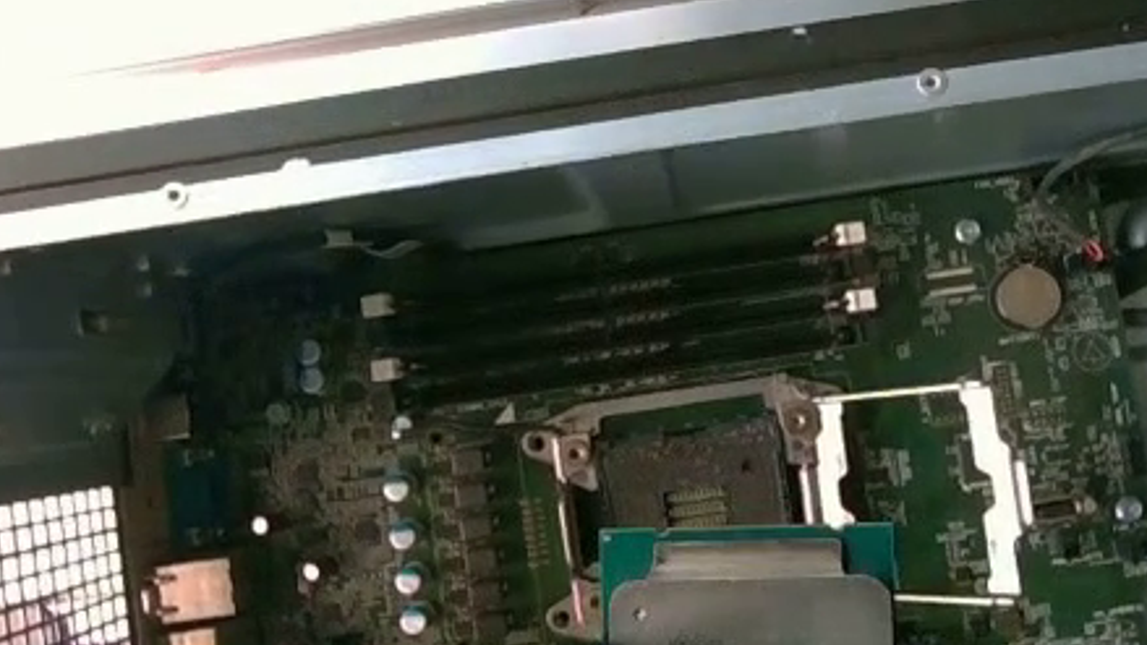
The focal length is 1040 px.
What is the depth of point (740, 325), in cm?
32.9
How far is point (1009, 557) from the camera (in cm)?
32.0
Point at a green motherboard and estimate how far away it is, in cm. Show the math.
Pixel: (385, 387)
Edge pixels: (245, 557), (1143, 480)
Size in pixels = sqrt((1143 - 245)^2 + (557 - 480)^2) = 901 px
True size: about 28.1 cm
Distance = focal length * true size / size in pixels = 1040 * 28.1 / 901 = 32.4 cm
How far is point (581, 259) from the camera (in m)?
0.33
